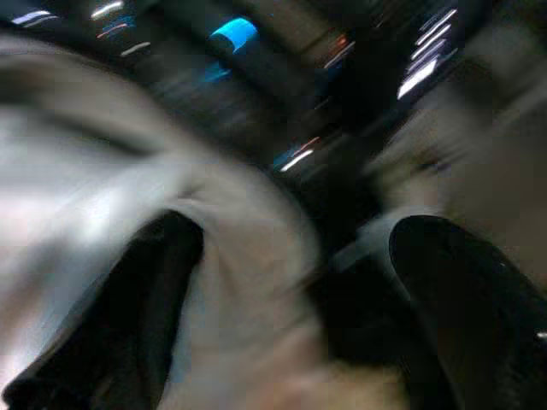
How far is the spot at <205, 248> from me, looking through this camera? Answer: 9.3 cm.
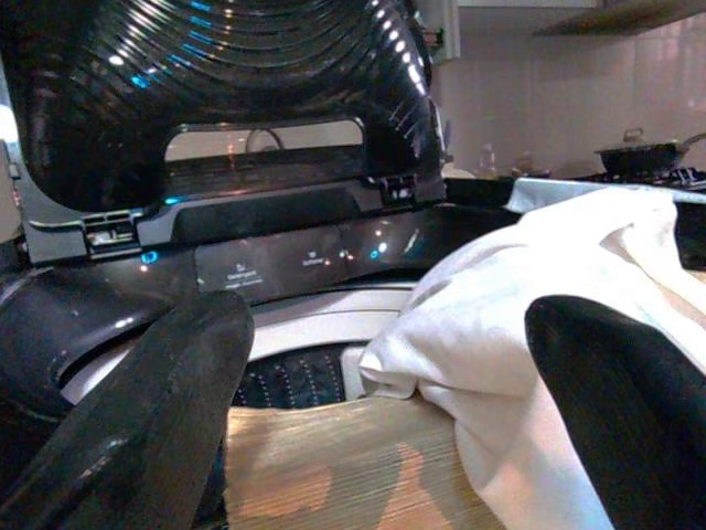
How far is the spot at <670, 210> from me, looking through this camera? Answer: 20.6 cm.
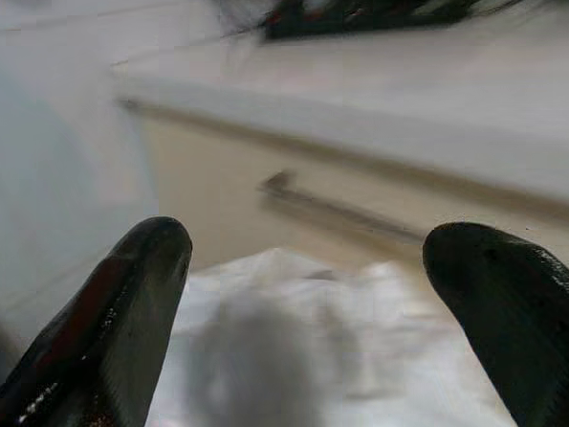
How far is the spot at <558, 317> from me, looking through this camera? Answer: 6.2 cm.
